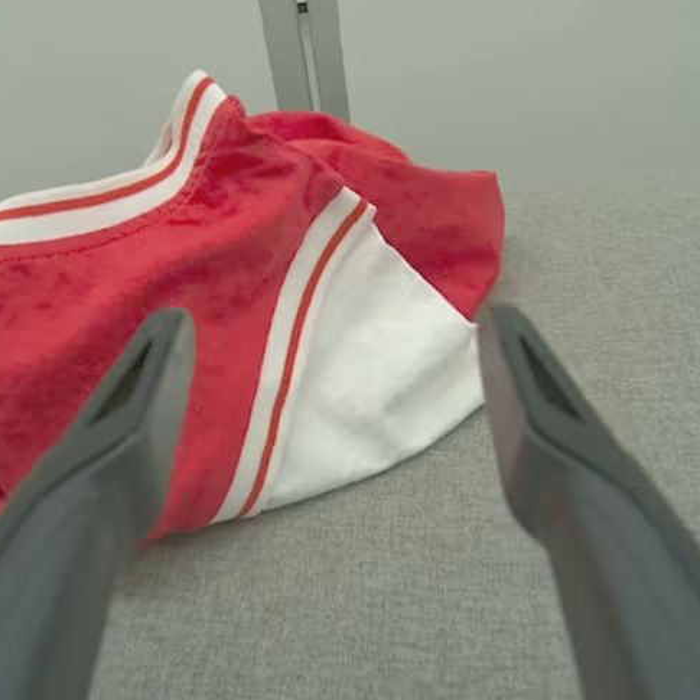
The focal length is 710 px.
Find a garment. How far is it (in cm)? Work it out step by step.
Pixel: (260, 231)
Edge pixels: (150, 157), (311, 496)
Span in pixels = √((311 - 150)² + (496 - 157)²) = 375 px
Actual span ≈ 12.6 cm
Depth = focal length × actual span / span in pixels = 710 × 12.6 / 375 = 23.9 cm
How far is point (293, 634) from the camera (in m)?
0.21
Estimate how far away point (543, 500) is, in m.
0.08
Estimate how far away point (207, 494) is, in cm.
21.9
